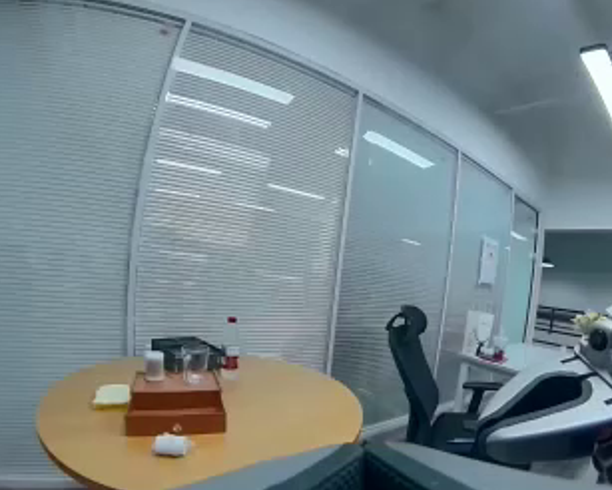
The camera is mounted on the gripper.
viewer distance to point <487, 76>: 2.4 m
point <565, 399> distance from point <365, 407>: 2.0 m
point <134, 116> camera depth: 1.3 m
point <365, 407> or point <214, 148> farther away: point <365, 407>
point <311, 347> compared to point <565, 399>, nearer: point <565, 399>
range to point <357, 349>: 1.9 m
